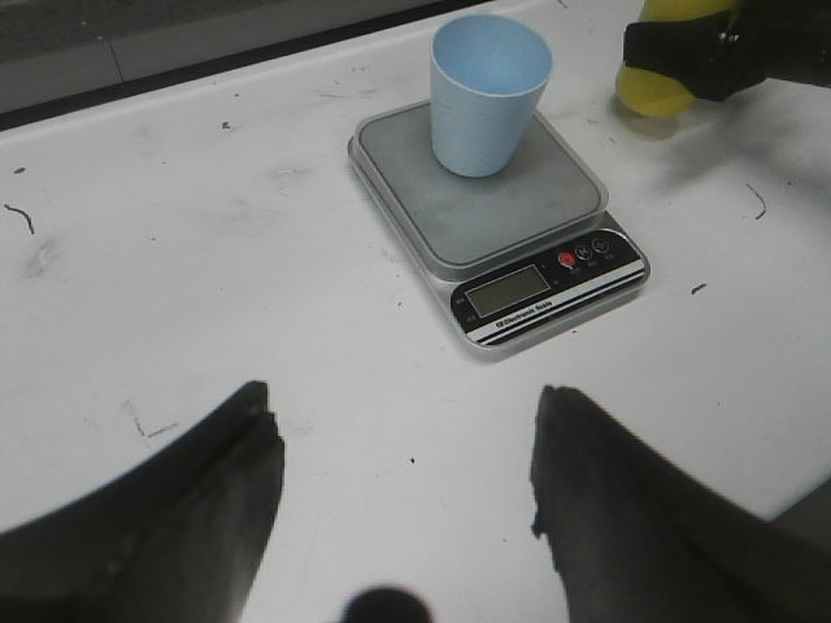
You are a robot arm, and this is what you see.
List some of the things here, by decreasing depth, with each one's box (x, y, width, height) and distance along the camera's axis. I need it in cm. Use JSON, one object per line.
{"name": "light blue cup", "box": [430, 14, 123, 163], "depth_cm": 43.2}
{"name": "silver electronic scale", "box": [349, 103, 300, 253], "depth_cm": 42.8}

